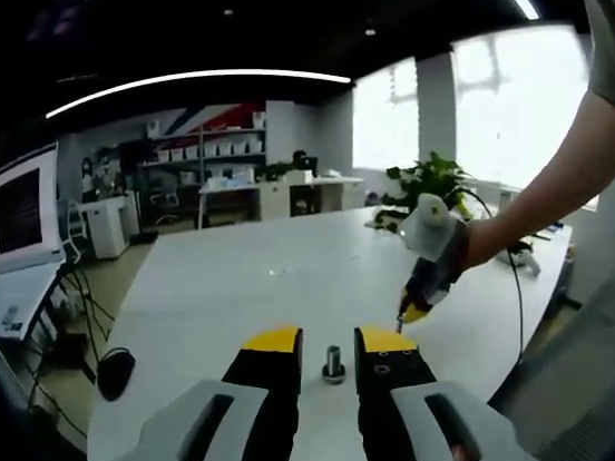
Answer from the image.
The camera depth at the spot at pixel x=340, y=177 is 359.3 centimetres.
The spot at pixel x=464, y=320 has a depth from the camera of 39.9 centimetres.
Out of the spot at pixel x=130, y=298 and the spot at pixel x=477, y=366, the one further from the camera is the spot at pixel x=130, y=298.
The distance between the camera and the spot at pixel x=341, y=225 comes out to 113.7 centimetres.
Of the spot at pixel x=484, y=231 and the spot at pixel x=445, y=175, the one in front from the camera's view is the spot at pixel x=484, y=231.
